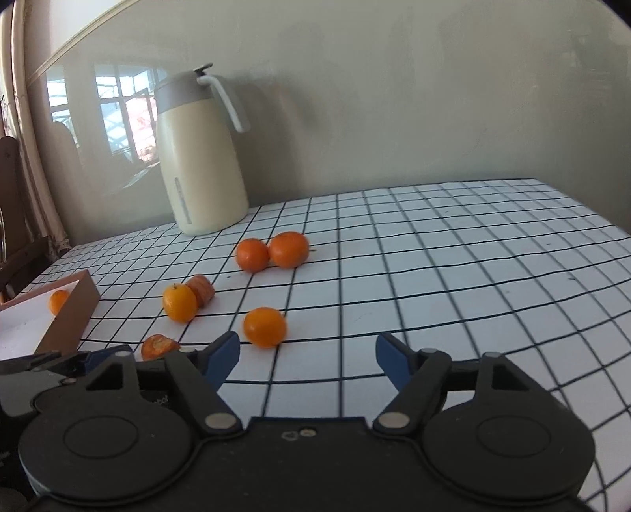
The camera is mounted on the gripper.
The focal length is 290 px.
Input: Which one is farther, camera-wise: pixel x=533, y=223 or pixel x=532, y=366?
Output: Pixel x=533, y=223 lies farther out.
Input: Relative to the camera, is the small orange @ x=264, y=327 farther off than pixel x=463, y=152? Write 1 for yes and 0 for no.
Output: 0
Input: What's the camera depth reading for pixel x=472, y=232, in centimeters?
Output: Close to 31.7 cm.
